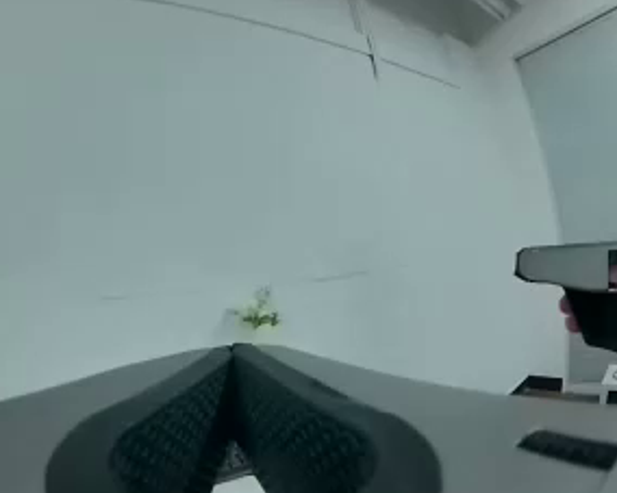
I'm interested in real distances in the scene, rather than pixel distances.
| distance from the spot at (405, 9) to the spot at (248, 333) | 237.2 centimetres |
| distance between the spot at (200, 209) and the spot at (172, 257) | 18.8 centimetres |
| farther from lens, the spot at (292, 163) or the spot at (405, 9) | the spot at (405, 9) |
